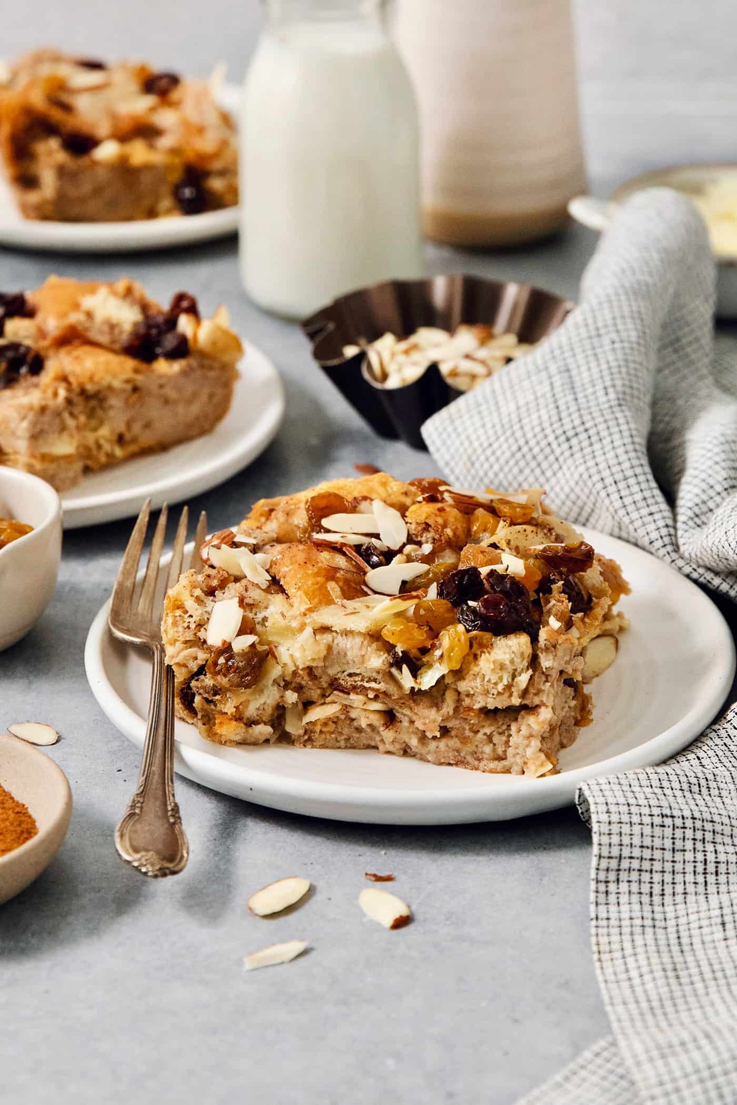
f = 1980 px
Prompt: Need depth of the dark raisin seen at (500, 609) from the camera. Tell me briefly.
Response: The distance from the camera to the dark raisin seen at (500, 609) is 47.7 centimetres.

